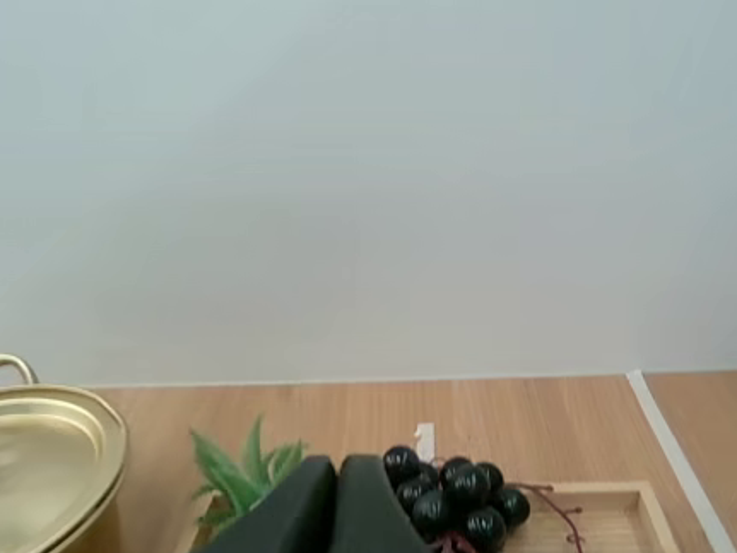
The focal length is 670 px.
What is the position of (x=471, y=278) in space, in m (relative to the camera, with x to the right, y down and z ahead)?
(0.076, 0.002, 0.484)

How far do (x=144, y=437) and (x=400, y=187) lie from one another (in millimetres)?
257

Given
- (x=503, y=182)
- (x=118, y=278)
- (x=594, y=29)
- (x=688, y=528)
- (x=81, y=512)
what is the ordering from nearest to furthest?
(x=81, y=512) → (x=688, y=528) → (x=594, y=29) → (x=503, y=182) → (x=118, y=278)

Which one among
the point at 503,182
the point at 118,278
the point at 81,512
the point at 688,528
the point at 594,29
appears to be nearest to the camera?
the point at 81,512

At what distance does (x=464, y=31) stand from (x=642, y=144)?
0.140 metres

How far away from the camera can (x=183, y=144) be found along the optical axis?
464mm

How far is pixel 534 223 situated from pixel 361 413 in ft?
0.613

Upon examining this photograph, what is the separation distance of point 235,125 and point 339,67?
8.1 cm

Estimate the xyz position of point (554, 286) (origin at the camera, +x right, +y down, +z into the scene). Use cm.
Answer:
(13.8, 0.8, 48.1)

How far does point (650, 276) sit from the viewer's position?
47.1cm

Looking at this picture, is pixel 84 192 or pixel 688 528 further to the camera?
pixel 84 192

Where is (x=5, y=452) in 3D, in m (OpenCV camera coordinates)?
(-0.191, 0.093, 0.357)

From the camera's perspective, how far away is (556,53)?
16.41 inches

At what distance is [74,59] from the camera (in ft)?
1.466

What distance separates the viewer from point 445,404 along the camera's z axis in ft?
1.606

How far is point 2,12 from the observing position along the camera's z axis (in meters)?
0.439

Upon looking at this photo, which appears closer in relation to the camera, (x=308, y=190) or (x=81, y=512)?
(x=81, y=512)

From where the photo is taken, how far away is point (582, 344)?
1.635 feet

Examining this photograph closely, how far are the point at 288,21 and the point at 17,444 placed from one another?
29.2cm

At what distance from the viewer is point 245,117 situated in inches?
17.80

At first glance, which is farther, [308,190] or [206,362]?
[206,362]

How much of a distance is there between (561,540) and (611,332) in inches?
7.60

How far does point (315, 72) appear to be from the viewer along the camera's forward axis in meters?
0.436
